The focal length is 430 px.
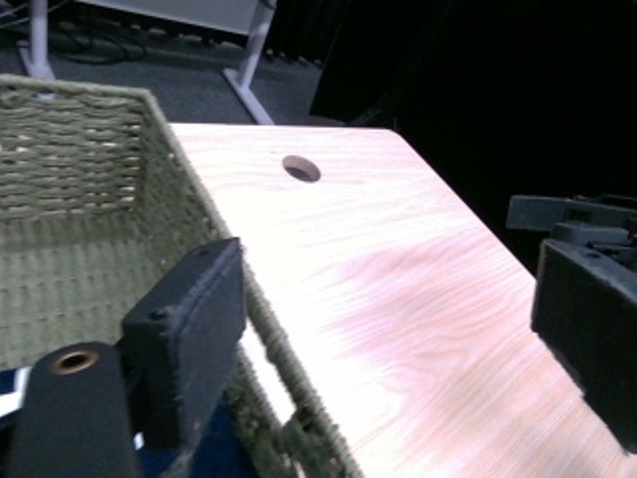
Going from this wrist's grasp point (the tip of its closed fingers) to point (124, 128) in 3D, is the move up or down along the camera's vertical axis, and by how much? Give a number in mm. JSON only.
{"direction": "up", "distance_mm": 85}

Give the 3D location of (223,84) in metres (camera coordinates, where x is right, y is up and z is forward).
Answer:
(-0.418, 0.690, 1.968)

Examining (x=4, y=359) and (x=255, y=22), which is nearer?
(x=4, y=359)

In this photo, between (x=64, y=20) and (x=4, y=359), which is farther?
(x=64, y=20)

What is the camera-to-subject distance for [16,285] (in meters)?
0.30

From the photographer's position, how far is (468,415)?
370mm

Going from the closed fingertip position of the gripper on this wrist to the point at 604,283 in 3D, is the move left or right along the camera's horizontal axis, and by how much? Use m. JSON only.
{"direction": "right", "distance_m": 0.034}

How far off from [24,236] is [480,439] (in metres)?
0.39

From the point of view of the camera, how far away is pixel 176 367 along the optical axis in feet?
0.23

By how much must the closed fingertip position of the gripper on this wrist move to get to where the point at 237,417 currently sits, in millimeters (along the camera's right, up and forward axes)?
(-67, -100, 152)

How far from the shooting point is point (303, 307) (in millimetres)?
381

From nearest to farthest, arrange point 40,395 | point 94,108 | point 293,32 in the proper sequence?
point 40,395, point 94,108, point 293,32

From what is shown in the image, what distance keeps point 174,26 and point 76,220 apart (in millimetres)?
2004

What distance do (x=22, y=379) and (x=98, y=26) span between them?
2039 mm

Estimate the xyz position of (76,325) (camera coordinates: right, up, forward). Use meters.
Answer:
(-0.156, -0.056, 0.292)

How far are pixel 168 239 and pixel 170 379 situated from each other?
25.9 centimetres

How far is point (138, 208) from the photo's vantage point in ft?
1.18

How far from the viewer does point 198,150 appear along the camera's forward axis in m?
0.47

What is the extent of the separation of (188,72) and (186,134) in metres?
1.61

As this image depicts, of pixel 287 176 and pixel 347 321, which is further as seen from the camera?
pixel 287 176

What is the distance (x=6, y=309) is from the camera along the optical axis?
0.28 meters

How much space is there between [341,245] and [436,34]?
1.35m

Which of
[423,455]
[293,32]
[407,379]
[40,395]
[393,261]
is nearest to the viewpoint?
[40,395]

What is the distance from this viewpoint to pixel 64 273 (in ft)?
1.03

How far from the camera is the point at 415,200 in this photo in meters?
0.59

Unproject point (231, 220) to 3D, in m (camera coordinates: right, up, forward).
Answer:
(-0.082, 0.018, 0.422)

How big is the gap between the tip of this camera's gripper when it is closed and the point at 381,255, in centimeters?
36.6
